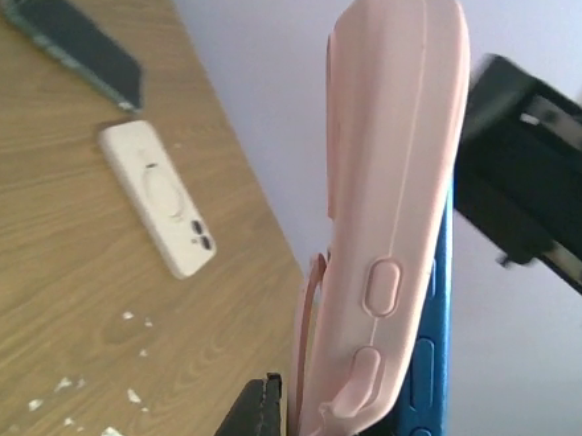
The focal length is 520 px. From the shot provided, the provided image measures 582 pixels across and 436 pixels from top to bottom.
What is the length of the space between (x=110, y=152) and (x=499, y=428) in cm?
68.8

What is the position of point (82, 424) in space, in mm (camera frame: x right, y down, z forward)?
(-133, 132, 331)

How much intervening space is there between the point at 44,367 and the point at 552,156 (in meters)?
0.310

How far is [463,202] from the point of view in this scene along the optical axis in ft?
0.801

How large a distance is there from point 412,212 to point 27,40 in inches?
17.75

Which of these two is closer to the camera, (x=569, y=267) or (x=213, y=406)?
(x=569, y=267)

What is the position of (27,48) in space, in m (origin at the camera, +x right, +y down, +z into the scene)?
(-0.211, -0.136, 0.419)

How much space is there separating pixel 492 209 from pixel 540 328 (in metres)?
0.571

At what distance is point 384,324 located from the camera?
0.062 m

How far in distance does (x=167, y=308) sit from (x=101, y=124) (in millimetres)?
174

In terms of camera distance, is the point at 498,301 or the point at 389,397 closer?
the point at 389,397

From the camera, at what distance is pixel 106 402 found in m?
0.354

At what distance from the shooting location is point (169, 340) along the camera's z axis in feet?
1.430

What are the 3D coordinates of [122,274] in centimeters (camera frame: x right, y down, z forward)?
(-13.5, 4.5, 41.6)

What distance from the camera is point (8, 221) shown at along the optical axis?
342 millimetres

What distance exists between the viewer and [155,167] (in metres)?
0.495

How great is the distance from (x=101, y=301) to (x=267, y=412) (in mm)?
338

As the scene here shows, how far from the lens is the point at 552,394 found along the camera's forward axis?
73.8 centimetres

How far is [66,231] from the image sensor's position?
1.254ft

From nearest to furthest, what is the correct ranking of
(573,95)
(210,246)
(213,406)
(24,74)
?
(24,74)
(213,406)
(210,246)
(573,95)

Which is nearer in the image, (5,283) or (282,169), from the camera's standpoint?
(5,283)

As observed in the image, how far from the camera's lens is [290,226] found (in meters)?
0.787

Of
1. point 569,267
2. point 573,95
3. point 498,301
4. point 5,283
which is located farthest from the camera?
point 498,301
